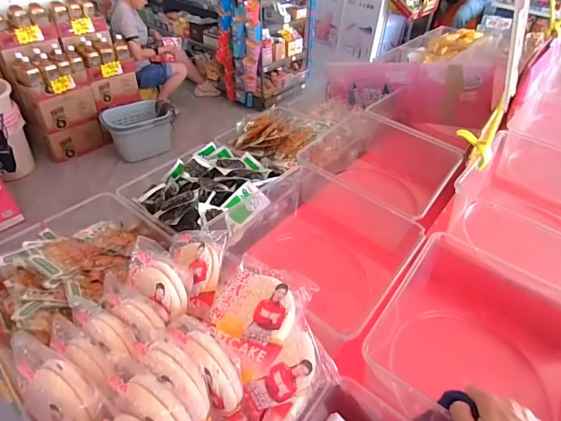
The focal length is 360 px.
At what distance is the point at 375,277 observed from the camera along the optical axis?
73.6 cm

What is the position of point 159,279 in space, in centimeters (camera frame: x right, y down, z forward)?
(-16.8, 9.5, 50.7)

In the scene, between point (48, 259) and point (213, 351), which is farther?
point (48, 259)

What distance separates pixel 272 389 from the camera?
18.30 inches

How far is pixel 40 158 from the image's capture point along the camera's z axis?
2475 millimetres

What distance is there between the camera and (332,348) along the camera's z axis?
557 millimetres

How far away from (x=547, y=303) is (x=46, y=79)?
2.637m

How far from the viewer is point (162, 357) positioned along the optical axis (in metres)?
0.424

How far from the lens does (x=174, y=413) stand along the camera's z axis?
39.3cm

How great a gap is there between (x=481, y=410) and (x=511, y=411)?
0.029 meters

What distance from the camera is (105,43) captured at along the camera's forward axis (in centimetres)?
243.1

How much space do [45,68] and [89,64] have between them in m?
0.268

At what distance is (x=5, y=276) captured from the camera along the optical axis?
685mm

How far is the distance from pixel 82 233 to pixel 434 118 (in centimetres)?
107.5

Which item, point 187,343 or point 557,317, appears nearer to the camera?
point 187,343

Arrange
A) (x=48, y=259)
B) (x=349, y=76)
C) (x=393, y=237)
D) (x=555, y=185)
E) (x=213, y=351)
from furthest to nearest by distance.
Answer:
1. (x=349, y=76)
2. (x=555, y=185)
3. (x=393, y=237)
4. (x=48, y=259)
5. (x=213, y=351)

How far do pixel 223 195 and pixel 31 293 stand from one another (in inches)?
15.49

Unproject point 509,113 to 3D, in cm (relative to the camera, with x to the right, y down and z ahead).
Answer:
(61.9, -26.4, 94.7)

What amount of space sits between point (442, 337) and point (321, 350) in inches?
12.89

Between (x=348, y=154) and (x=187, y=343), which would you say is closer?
(x=187, y=343)

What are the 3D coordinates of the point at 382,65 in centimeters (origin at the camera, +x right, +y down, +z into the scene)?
(35.2, -50.0, 121.4)

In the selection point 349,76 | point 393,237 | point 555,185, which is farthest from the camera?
point 349,76

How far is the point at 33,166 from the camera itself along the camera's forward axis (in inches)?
97.29
